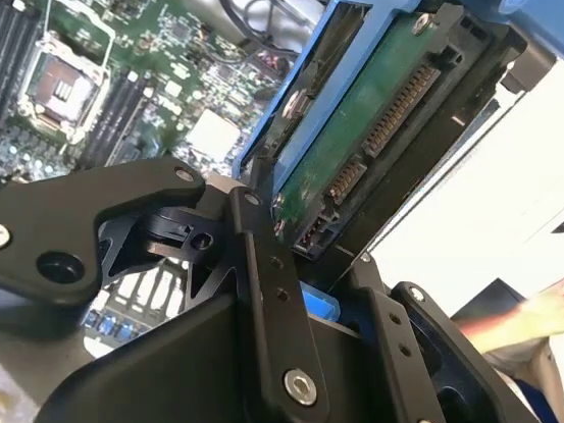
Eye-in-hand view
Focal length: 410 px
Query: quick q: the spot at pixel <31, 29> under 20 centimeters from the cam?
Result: No
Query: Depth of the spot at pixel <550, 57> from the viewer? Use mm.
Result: 283 millimeters
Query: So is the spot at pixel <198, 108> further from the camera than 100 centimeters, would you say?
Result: No
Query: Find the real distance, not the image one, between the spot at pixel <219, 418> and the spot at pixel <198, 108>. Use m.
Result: 0.421 meters
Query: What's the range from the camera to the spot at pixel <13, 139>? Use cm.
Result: 45.6 centimeters
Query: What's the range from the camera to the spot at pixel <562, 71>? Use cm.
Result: 46.1 centimeters
